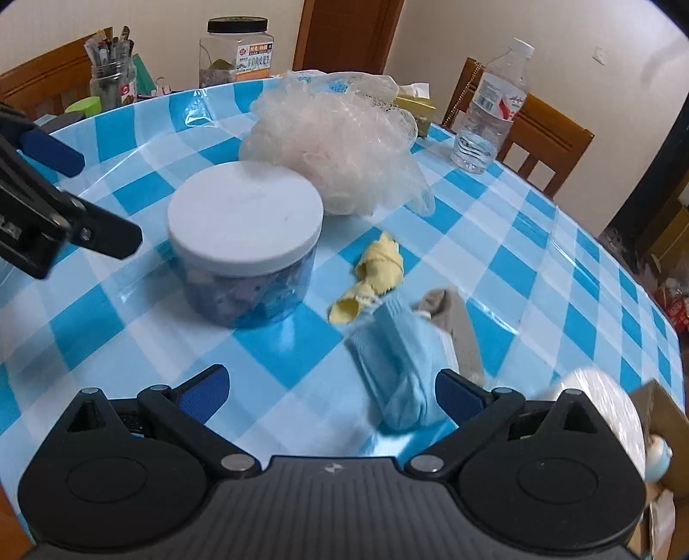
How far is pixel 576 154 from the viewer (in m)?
0.57

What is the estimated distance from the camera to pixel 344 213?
0.24m

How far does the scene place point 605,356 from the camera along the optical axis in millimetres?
263

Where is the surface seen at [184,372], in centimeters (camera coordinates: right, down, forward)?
(-9.4, 4.8, 18.2)

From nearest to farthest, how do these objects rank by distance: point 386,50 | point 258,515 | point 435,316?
point 258,515 < point 435,316 < point 386,50

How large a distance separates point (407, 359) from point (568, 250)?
0.36m

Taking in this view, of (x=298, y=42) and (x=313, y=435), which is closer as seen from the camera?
(x=313, y=435)

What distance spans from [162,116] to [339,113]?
0.868 feet

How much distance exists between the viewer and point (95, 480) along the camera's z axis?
0.04 metres

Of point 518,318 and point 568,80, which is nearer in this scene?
point 518,318

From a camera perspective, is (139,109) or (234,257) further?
(139,109)

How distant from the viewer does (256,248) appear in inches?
6.39

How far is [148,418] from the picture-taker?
80mm

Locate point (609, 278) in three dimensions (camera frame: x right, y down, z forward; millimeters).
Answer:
(424, -26, 359)

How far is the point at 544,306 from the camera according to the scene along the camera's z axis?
0.28 m

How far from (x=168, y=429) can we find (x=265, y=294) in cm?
12.4

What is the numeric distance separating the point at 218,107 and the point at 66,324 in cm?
34.3

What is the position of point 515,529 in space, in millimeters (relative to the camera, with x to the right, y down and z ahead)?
(31, 40, 37)

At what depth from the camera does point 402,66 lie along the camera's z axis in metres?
1.68

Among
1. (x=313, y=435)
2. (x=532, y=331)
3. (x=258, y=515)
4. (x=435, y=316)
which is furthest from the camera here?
(x=532, y=331)

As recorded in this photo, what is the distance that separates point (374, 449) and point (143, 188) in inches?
12.32

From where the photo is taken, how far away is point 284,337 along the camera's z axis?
0.21 metres

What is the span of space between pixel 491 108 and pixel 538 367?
32.2 centimetres
